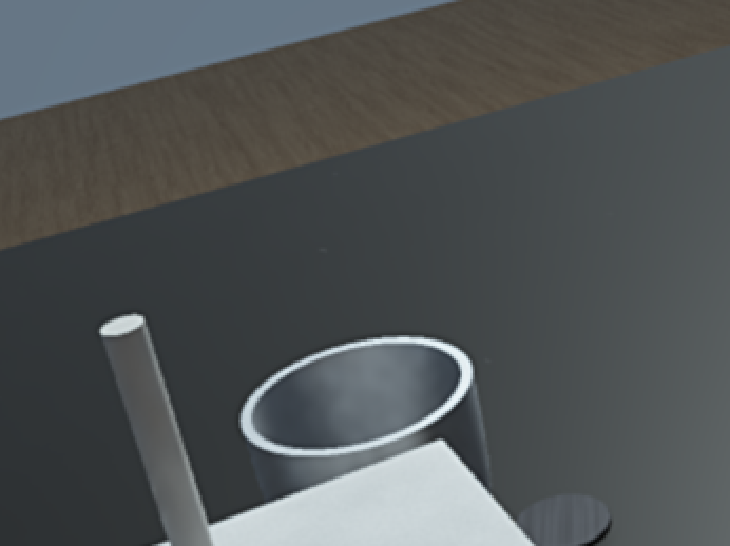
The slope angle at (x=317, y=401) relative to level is 89 degrees.
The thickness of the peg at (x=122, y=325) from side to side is 8 millimetres.
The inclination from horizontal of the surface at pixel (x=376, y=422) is 86 degrees.
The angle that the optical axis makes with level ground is 21 degrees.
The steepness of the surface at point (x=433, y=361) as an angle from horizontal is 90 degrees.
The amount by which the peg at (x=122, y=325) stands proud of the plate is 54 millimetres.
